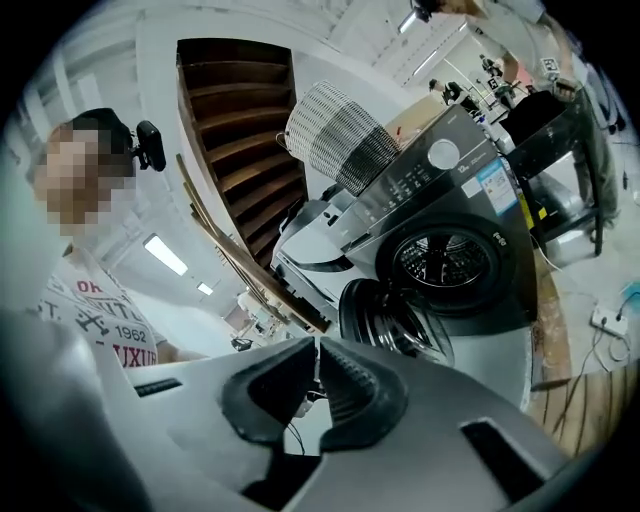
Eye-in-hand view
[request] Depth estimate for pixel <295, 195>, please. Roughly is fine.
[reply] 7 ft
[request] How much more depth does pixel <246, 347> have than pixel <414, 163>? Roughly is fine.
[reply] 8 ft
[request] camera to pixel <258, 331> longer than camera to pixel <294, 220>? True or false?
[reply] True
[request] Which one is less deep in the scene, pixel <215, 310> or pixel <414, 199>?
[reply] Pixel <414, 199>
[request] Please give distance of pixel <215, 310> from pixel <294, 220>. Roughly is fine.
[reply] 13 ft
